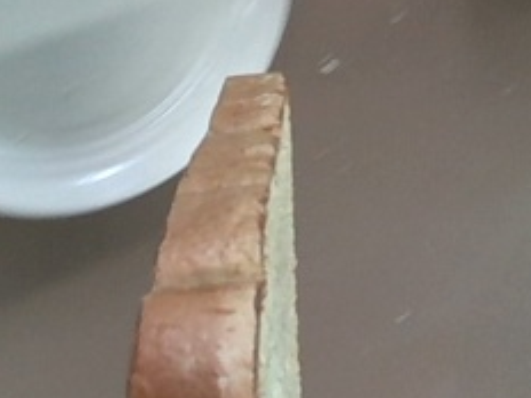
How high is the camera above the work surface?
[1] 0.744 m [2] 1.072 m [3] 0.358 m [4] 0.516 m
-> 3
